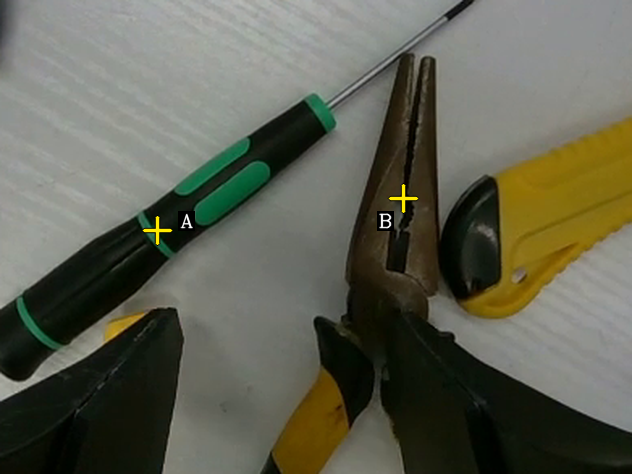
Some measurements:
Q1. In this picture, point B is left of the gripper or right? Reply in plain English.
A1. Point B? right.

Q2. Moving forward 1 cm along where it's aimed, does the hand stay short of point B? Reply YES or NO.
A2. YES

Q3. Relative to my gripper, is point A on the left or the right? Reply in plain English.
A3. For point A, it's left.

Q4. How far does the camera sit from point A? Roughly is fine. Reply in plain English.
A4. It's 15 cm away.

